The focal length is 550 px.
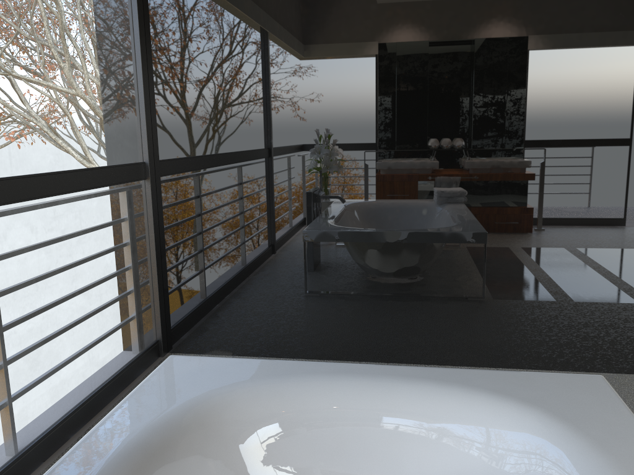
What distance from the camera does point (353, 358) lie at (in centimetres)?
294

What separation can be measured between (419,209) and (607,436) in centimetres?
160

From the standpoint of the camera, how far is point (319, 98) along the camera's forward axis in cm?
273

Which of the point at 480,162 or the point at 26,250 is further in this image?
the point at 26,250

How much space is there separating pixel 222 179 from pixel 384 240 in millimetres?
902

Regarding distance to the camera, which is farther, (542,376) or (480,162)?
(480,162)

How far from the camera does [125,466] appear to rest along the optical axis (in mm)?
1211

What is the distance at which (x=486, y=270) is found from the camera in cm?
275

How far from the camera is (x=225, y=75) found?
9.14 ft

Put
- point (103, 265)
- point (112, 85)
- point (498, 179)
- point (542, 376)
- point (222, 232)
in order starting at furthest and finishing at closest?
point (112, 85) > point (103, 265) > point (222, 232) > point (498, 179) > point (542, 376)

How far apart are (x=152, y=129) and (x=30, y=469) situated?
1678 mm

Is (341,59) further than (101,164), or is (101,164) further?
(101,164)

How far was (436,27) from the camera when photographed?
2586 mm

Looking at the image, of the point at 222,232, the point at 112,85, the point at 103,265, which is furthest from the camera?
the point at 112,85

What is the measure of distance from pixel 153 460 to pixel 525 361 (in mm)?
2103

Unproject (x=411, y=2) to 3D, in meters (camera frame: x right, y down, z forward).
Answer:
(0.44, -1.08, 2.59)

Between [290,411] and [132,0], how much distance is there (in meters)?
2.21

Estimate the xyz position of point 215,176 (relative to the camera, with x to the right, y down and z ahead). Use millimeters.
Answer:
(-532, -292, 2888)

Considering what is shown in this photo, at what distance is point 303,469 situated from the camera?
4.97ft

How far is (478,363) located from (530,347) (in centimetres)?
27

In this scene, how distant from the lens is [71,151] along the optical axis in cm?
1260

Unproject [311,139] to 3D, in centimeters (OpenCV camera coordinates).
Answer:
(-3, -47, 277)

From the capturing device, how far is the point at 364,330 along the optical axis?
2908 millimetres
